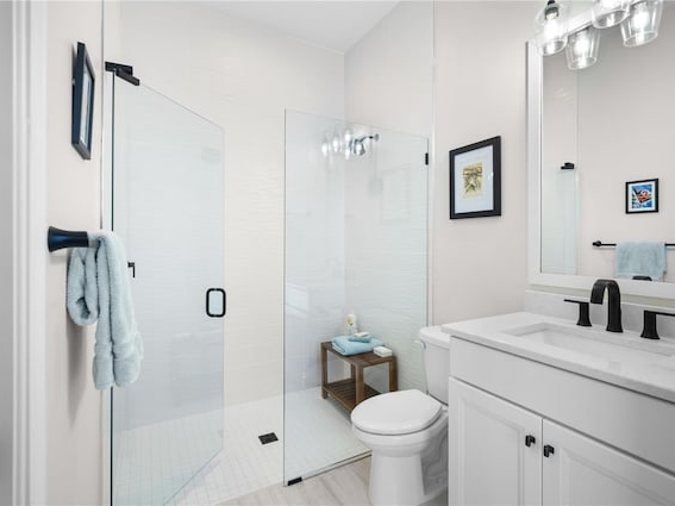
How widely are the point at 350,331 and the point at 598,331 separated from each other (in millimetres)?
1327

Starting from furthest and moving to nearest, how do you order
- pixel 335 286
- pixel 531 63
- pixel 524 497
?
pixel 335 286 > pixel 531 63 > pixel 524 497

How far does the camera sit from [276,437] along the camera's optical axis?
227 centimetres

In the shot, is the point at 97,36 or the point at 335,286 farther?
the point at 335,286

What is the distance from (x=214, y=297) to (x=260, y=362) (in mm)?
835

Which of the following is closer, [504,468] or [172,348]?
[504,468]

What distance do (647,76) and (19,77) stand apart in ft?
6.00

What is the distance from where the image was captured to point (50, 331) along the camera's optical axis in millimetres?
741

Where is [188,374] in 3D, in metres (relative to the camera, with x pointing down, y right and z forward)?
(0.65, -0.79, 1.91)

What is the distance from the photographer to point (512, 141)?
1.73 metres

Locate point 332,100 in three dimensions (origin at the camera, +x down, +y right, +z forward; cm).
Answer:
(-130, -4, 304)

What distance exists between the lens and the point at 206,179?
6.64 feet

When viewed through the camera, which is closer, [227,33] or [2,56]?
[2,56]

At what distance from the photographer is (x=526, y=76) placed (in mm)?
1653

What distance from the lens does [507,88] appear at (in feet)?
5.70

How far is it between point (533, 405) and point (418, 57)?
215cm

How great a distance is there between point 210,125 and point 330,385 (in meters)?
1.68

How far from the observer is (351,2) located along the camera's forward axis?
2.46m

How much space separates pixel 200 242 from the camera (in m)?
1.99

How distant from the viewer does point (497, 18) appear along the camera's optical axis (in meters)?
1.78

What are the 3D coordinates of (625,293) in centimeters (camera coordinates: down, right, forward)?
(15, 110, 134)

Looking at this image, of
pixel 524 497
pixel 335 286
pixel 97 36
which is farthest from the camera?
pixel 335 286

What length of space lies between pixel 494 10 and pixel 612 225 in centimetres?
123
